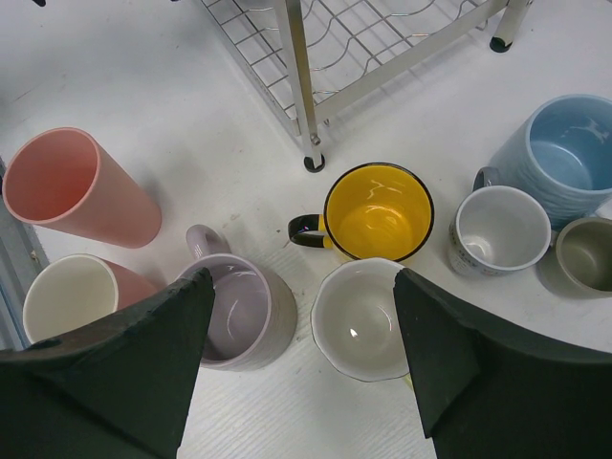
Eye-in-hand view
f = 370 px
Prompt: How far back from the lens is point <149, 218>?
[1] 8 inches
[2] 15 inches
Response: [2]

Prompt: If I'm looking through this camera, how far away is point <374, 215>?
[1] 3 inches
[2] 7 inches
[3] 15 inches
[4] 32 inches
Response: [3]

Prompt: Is point <531, 306> farther from the camera than point <418, 96>, or is it the other way around?
[1] point <418, 96>
[2] point <531, 306>
Response: [1]

Prompt: Could you tell me how far apart point <531, 306> and point <534, 257> really are?
[1] 2 inches
[2] 4 inches
Response: [2]

Prompt: Is it the case that point <534, 257> lies farther from the camera than point <338, 76>?
[1] Yes
[2] No
Response: [2]

